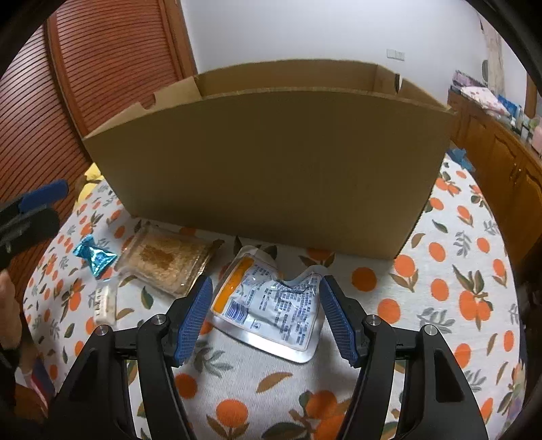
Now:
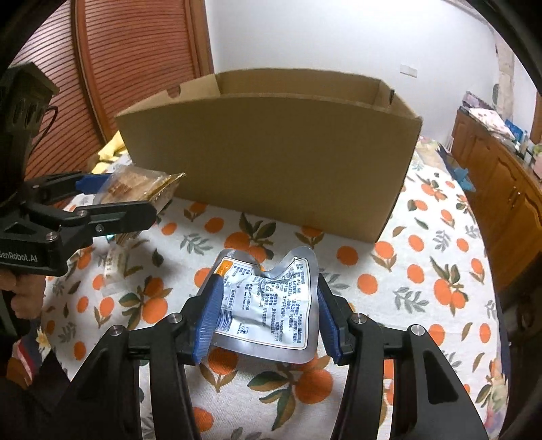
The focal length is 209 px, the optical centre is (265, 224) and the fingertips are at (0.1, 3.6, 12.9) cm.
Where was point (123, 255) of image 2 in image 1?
[110, 296]
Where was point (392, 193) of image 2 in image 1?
[418, 200]
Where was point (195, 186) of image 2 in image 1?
[179, 209]
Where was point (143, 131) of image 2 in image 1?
[120, 150]
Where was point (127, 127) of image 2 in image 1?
[101, 148]
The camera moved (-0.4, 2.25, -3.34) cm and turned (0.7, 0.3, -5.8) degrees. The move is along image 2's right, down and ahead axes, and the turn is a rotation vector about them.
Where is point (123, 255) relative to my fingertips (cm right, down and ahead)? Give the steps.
Same point in image 1: (110, 296)
Lens distortion: too large to triangulate
Depth ≈ 18.2 cm
Right of the camera ≈ -15.0 cm
Down from the camera ≈ 3.2 cm
Offset = (right, down, depth) - fingertips = (-15.0, 3.2, 18.2) - (0.1, 3.6, 12.9) = (-15.1, -0.4, 5.3) cm
Would closing now pinch that exact spot? no
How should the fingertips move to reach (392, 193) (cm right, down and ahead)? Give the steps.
Same point in image 1: (418, 200)
Lens distortion: too large to triangulate
Depth ≈ 13.4 cm
Right of the camera ≈ 9.4 cm
Down from the camera ≈ -2.3 cm
Offset = (right, down, depth) - fingertips = (9.4, -2.3, 13.4) - (0.1, 3.6, 12.9) = (9.3, -5.9, 0.5) cm
Would closing now pinch that exact spot? no
